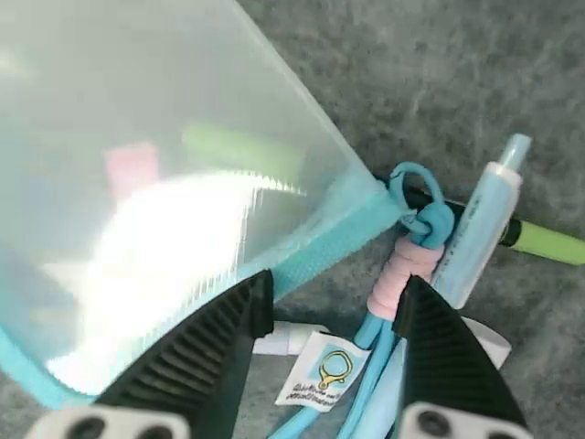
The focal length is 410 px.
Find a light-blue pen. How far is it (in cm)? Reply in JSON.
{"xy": [494, 198], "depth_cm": 12.7}
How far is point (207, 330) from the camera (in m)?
0.103
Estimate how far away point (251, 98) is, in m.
0.142
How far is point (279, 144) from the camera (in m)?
0.143
